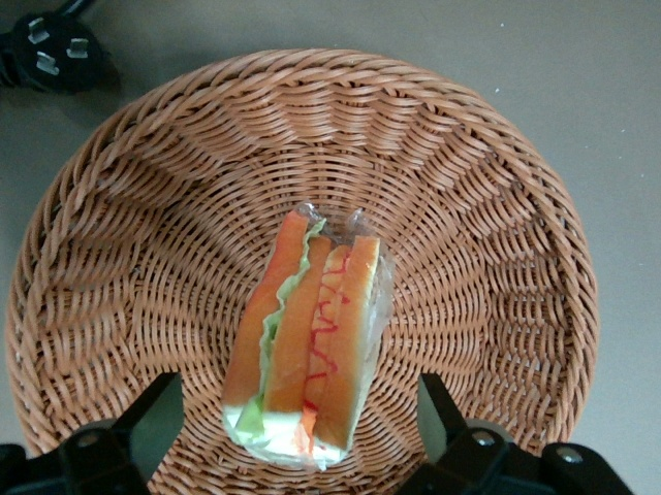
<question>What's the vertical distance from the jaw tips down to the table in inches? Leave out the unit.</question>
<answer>3.5</answer>
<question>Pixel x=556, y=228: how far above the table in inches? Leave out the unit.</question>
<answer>2.3</answer>
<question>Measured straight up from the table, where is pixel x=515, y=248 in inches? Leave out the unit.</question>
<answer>1.4</answer>
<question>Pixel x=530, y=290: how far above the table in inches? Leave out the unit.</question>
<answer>1.5</answer>
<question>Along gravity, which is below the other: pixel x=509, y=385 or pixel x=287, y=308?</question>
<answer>pixel x=509, y=385</answer>
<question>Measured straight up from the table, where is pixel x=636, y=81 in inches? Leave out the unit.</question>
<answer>0.0</answer>
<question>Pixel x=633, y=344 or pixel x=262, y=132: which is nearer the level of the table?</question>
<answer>pixel x=633, y=344</answer>
